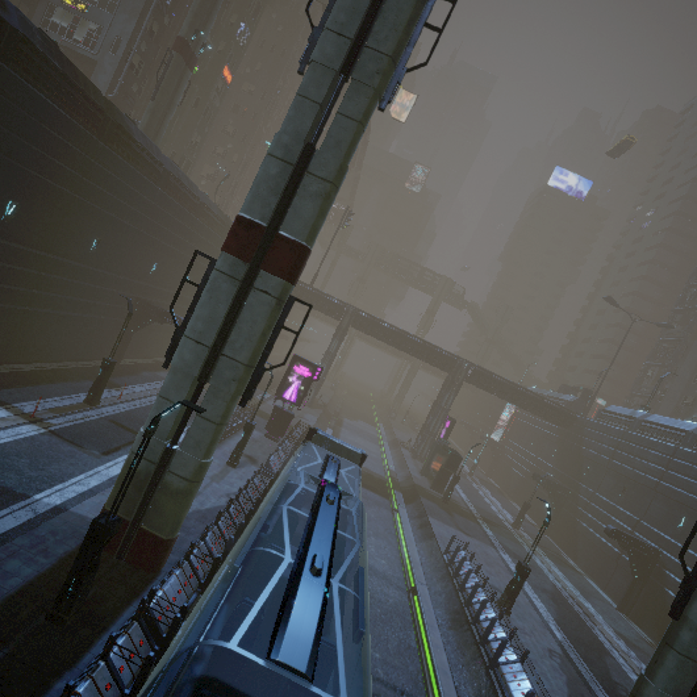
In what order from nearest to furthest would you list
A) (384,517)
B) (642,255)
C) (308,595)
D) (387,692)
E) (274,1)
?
(308,595)
(387,692)
(384,517)
(274,1)
(642,255)

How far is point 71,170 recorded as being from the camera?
19.3 meters

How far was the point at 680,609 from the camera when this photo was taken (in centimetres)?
1135

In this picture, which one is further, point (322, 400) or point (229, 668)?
point (322, 400)

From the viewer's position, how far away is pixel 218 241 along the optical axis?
3735cm

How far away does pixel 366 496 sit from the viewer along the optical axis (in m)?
30.2

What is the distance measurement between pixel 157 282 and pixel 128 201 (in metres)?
7.97

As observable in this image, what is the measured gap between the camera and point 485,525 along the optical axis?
33463 mm

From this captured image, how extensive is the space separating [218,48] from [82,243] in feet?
108

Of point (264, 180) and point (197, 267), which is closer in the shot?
point (264, 180)

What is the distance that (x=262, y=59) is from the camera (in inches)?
2202

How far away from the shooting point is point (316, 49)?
37.5ft

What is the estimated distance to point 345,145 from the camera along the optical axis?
37.4 ft

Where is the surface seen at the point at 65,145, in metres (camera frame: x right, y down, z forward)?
(-12.43, -8.86, 18.33)

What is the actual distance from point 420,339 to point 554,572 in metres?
25.2

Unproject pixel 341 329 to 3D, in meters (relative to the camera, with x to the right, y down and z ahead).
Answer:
(-0.87, -2.01, 46.23)

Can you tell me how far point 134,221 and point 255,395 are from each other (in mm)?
19600

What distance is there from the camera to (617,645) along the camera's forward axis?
2249 centimetres

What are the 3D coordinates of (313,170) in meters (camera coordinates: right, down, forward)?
(-0.95, -4.74, 11.37)

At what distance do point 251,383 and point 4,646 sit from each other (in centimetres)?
741

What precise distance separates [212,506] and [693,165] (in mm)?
95669

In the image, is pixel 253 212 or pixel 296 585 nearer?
pixel 296 585

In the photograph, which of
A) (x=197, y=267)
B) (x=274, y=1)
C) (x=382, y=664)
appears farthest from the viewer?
(x=274, y=1)
